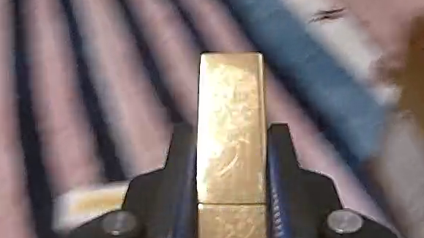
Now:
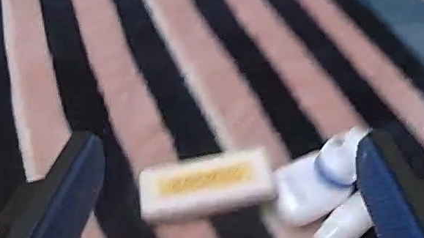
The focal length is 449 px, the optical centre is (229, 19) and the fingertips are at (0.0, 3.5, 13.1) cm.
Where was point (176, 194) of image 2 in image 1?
[91, 210]
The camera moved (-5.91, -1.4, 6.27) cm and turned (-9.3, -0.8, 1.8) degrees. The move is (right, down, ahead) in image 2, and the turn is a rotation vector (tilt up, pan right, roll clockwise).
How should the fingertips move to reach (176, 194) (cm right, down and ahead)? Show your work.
Same point in image 1: (91, 210)
Lens distortion: too large to triangulate
Depth by eye ≈ 25.9 cm
Right of the camera ≈ -3.2 cm
Down from the camera ≈ 10.7 cm
Offset = (right, down, depth) − fingertips = (-3.2, 10.7, 25.9) − (0.0, 3.5, 13.1) = (-3.2, 7.2, 12.8) cm
Between the fingers? no
